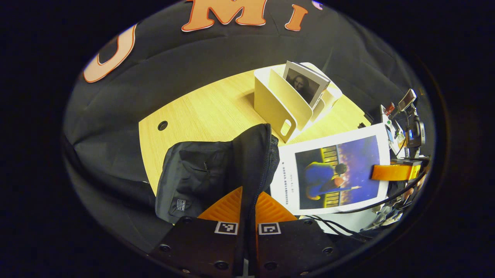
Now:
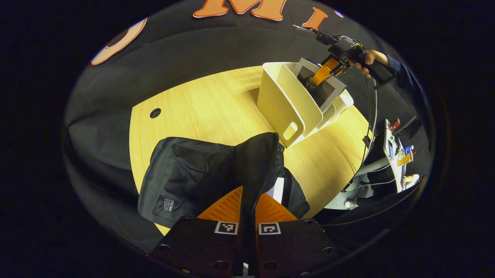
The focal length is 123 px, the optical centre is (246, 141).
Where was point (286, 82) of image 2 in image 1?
[276, 84]
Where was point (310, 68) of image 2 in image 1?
[296, 69]
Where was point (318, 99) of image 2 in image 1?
[307, 96]
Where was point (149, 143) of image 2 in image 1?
[161, 153]
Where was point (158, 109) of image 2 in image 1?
[165, 122]
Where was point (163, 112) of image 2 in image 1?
[170, 124]
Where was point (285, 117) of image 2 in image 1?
[279, 116]
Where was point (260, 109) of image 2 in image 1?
[258, 112]
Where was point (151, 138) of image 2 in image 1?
[162, 149]
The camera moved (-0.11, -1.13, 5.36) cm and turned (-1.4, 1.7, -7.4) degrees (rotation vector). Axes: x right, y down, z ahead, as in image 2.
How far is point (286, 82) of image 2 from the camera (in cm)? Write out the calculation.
In image 1: (276, 84)
Lens distortion: too large to triangulate
Depth ≈ 35.9 cm
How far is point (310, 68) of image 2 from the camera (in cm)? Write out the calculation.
In image 1: (296, 69)
Lens distortion: too large to triangulate
Depth ≈ 27.8 cm
